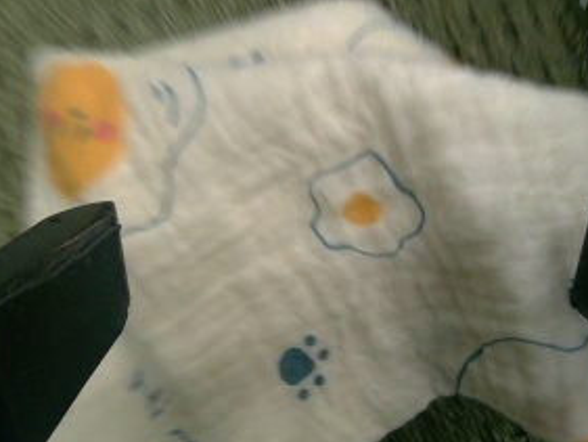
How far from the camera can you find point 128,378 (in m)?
0.131

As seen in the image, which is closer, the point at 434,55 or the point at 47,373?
the point at 47,373

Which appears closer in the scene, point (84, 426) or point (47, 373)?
point (47, 373)

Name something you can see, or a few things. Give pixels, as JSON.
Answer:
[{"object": "white cloth", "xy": [369, 281]}]

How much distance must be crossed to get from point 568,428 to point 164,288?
109mm

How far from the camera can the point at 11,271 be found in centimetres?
6.7

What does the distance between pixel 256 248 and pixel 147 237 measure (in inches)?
1.20

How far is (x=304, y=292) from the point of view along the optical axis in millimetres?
130

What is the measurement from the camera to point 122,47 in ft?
0.503

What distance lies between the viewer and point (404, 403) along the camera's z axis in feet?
0.420

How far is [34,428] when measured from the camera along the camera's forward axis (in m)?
0.066

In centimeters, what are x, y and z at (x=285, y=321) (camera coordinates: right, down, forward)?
(-0.2, 2.9, 13.0)

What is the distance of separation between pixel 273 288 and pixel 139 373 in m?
0.045

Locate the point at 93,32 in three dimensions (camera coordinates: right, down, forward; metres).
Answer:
(-0.066, -0.062, 0.154)

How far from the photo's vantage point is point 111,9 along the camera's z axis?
0.154 m

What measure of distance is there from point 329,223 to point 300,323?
0.030 meters

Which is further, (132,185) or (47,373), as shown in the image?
(132,185)

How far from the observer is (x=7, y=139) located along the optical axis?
0.153 meters
